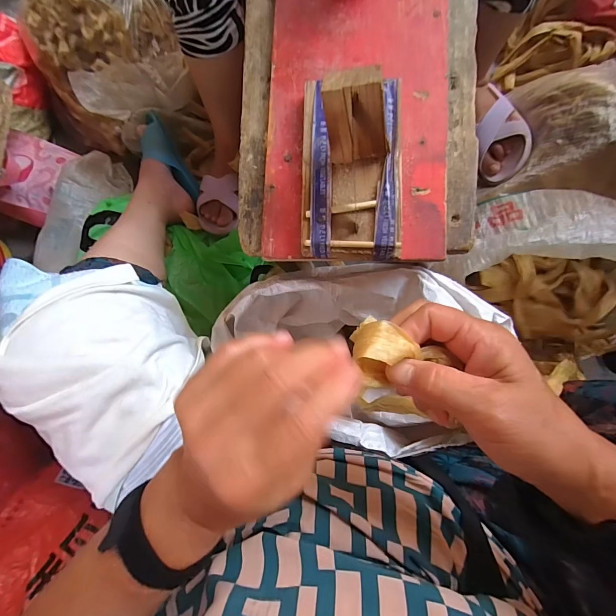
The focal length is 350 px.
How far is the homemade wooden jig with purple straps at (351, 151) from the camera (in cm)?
28.0
